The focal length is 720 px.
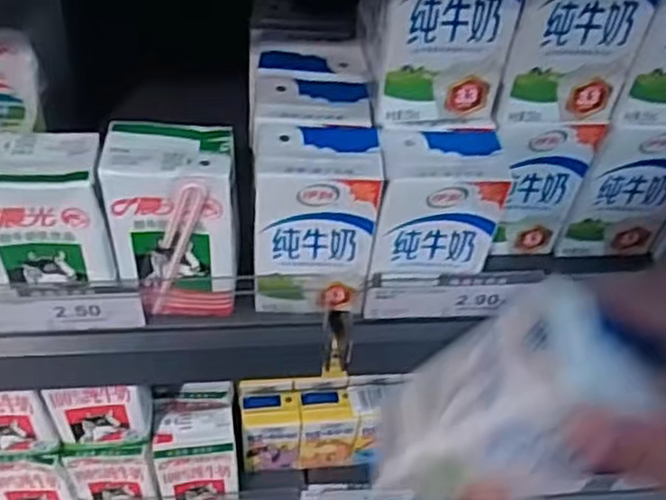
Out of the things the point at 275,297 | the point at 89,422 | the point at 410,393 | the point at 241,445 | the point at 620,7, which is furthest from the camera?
the point at 241,445

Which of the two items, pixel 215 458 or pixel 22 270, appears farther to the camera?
pixel 215 458

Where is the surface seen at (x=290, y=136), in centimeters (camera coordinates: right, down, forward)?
(-2.2, -5.9, 37.7)

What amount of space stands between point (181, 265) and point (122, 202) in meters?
0.051

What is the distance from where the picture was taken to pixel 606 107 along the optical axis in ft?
1.322

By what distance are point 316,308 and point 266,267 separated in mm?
44

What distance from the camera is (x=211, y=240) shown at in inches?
15.08

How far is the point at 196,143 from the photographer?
14.47 inches

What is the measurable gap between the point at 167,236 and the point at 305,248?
0.075 meters

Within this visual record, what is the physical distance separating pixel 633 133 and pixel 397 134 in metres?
0.138

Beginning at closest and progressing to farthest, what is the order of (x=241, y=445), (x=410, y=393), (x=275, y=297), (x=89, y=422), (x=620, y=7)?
(x=410, y=393), (x=620, y=7), (x=275, y=297), (x=89, y=422), (x=241, y=445)

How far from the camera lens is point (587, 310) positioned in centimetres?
25.8

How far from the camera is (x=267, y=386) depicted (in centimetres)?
62.7

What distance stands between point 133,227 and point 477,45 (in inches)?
7.87

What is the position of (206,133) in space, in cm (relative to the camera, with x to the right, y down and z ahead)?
(-6.6, -6.1, 37.6)

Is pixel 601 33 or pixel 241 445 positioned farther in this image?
pixel 241 445

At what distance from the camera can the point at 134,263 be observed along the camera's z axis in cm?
39.1

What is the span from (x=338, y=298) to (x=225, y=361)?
0.687 ft

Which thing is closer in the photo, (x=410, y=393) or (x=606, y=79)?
(x=410, y=393)

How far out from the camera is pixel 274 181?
1.185 ft

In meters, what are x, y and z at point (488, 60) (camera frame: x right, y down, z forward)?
(0.080, -0.098, 0.377)

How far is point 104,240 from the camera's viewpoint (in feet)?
1.220

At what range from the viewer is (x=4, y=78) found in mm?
448
